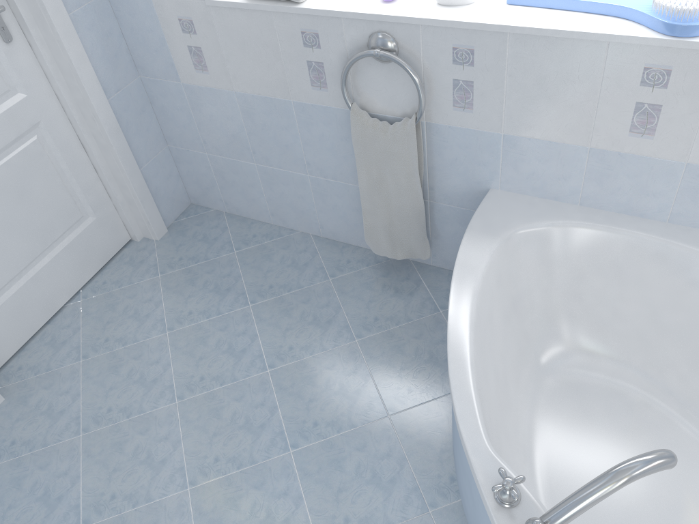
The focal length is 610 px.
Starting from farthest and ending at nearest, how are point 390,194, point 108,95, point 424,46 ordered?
point 108,95, point 390,194, point 424,46

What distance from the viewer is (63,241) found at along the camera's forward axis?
2.45m

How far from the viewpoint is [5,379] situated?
7.48 ft

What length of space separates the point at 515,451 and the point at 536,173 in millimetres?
843

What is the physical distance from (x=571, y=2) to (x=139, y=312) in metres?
1.88

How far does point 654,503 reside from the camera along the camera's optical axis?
5.42ft

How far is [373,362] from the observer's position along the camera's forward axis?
212cm

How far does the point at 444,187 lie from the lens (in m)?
2.10

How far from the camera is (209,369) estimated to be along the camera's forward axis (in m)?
2.19

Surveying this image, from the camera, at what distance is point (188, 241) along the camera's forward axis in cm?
271

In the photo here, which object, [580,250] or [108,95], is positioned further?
[108,95]

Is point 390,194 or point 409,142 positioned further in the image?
point 390,194

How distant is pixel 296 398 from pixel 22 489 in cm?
92

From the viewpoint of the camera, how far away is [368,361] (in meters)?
2.13

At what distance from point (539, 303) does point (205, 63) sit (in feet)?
4.77

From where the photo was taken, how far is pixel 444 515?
1724mm

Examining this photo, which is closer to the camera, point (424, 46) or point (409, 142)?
point (424, 46)

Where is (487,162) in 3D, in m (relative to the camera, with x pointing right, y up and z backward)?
(0.44, 0.32, -1.95)

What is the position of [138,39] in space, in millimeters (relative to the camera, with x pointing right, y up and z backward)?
(-800, 842, -2293)

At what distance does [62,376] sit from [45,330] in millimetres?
280

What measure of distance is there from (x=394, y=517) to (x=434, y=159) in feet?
3.71

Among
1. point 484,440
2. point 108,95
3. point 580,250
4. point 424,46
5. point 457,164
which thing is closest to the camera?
point 484,440

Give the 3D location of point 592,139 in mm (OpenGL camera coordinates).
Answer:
(692, 349, -1723)
